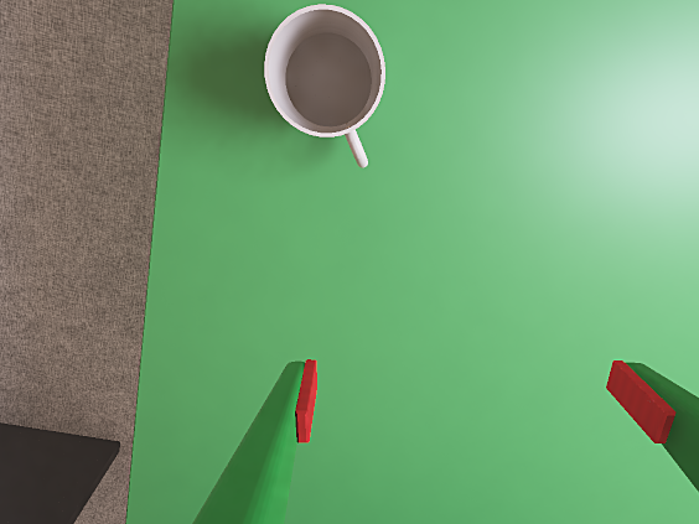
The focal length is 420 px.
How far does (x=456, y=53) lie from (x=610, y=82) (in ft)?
0.537

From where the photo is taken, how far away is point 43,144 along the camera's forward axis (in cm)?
114.0

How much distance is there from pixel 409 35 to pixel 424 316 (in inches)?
12.14

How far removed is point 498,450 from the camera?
0.595 m

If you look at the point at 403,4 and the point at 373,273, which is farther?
the point at 373,273

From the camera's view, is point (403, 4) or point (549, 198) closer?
point (403, 4)

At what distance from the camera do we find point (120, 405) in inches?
56.49

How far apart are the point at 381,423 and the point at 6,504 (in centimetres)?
127.5

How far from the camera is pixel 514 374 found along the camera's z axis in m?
0.550

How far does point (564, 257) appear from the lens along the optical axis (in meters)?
0.493

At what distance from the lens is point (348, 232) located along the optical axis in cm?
47.7

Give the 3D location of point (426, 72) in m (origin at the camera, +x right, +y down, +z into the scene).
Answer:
(0.078, -0.189, 0.421)

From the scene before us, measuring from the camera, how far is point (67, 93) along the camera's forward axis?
3.605ft

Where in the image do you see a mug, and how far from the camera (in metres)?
(326, 73), 0.417 metres

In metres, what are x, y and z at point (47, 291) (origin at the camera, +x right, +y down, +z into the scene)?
(-0.900, 0.090, 1.286)

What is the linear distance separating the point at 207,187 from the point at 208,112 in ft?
0.252

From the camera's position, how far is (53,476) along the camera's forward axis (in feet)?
4.304
